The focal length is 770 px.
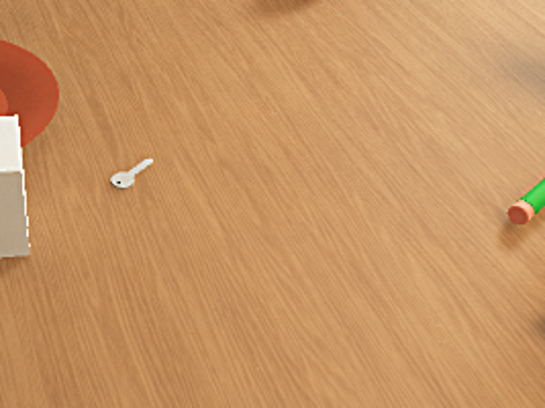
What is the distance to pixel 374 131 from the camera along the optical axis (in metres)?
0.79

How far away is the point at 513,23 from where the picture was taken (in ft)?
3.27

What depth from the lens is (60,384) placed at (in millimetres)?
508

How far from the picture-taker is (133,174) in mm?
685
